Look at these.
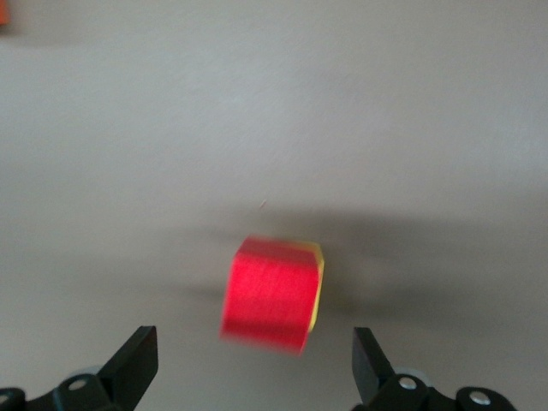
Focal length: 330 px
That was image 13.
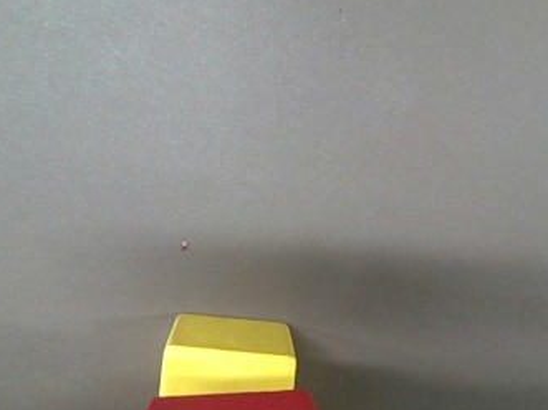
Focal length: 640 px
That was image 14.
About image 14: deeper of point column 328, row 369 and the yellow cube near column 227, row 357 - point column 328, row 369
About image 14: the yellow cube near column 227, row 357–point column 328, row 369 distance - 68 mm
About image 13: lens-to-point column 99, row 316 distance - 297 mm
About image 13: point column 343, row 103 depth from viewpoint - 263 mm
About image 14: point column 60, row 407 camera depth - 283 mm
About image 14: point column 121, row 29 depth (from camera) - 270 mm
